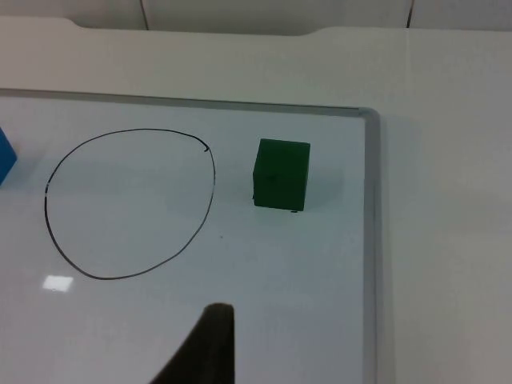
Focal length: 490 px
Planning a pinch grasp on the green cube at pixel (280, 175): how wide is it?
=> roughly 0.049 m
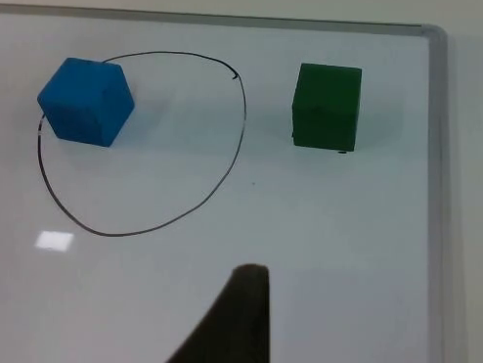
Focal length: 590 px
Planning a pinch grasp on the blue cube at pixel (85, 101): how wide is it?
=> roughly 0.074 m
